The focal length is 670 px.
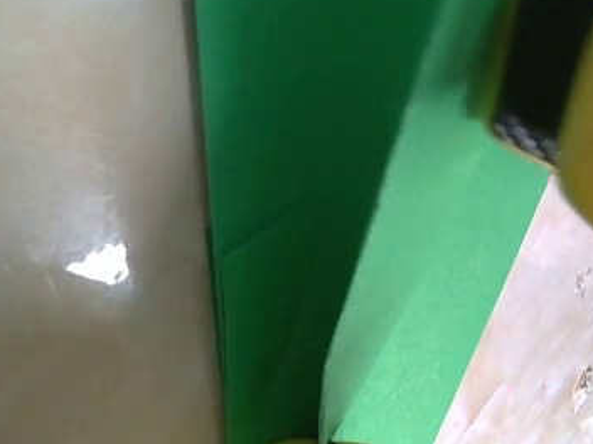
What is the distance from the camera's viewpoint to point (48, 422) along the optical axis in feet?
0.207

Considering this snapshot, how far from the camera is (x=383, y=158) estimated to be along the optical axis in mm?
71

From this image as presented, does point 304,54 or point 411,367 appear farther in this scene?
point 411,367

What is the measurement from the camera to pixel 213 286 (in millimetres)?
74

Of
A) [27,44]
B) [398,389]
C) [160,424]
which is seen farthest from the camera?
[398,389]

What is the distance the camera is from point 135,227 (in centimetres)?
6.5

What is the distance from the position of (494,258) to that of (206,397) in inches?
2.56

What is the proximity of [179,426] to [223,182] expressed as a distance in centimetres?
2.9

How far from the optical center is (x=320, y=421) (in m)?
0.079

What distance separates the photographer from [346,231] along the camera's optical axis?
7.4 cm

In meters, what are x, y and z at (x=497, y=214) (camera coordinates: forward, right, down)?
(0.116, 0.036, -0.001)

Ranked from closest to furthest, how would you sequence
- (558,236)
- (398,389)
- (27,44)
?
(27,44)
(398,389)
(558,236)

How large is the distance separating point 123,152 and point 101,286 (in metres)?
0.013

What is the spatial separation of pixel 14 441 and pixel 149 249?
0.021m

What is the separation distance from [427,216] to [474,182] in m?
0.018

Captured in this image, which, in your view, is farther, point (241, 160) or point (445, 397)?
point (445, 397)

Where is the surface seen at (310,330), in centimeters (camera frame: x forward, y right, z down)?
(7.8, 0.2, 1.3)

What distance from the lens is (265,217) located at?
7.1 cm

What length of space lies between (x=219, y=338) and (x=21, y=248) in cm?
2.6

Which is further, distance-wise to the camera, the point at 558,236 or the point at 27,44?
the point at 558,236

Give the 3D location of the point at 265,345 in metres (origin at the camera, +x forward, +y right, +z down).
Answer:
(0.077, -0.004, 0.014)

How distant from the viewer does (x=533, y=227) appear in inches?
5.17

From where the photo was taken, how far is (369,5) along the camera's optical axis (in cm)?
6.3
